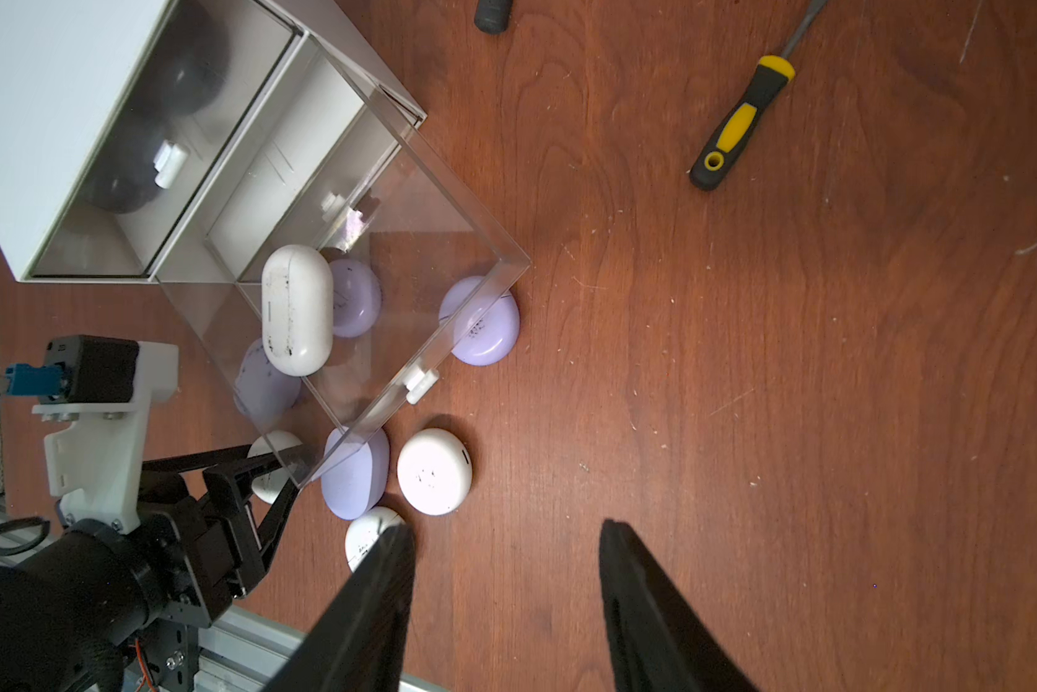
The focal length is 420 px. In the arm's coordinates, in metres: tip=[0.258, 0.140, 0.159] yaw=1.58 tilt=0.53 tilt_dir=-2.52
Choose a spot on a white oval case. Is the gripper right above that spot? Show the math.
White oval case: pixel (295, 307)
Going straight down, the gripper lands at: (598, 400)
Gap right in the image ≈ -0.147 m
Gap up in the image ≈ 0.048 m
Image right, in the arm's axes = (cos(yaw), sin(yaw)) = (cos(1.58), sin(1.58)) = (-0.009, 1.000)
Image up, in the arm's axes = (-sin(yaw), cos(yaw)) = (-1.000, -0.009)
Move = gap right × image right + gap up × image up = -0.147 × (-0.009, 1.000) + 0.048 × (-1.000, -0.009) = (-0.047, -0.147) m
New position = tip + move = (0.258, 0.140) + (-0.047, -0.147) = (0.211, -0.007) m
Distance to move = √((-0.047)² + (-0.147)²) = 0.154 m
Lined up (within 0.02 m)? 0.154 ≥ 0.02, so no
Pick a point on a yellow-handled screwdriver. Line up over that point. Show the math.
Yellow-handled screwdriver: pixel (740, 121)
Going straight down, the gripper lands at: (598, 400)
Gap right in the image ≈ 0.066 m
Gap up in the image ≈ 0.133 m
Image right, in the arm's axes = (cos(yaw), sin(yaw)) = (cos(1.58), sin(1.58)) = (-0.009, 1.000)
Image up, in the arm's axes = (-sin(yaw), cos(yaw)) = (-1.000, -0.009)
Move = gap right × image right + gap up × image up = 0.066 × (-0.009, 1.000) + 0.133 × (-1.000, -0.009) = (-0.134, 0.065) m
New position = tip + move = (0.258, 0.140) + (-0.134, 0.065) = (0.124, 0.205) m
Distance to move = √((-0.134)² + 0.065²) = 0.149 m
Lined up before the move (within 0.02 m)? 0.149 ≥ 0.02, so no
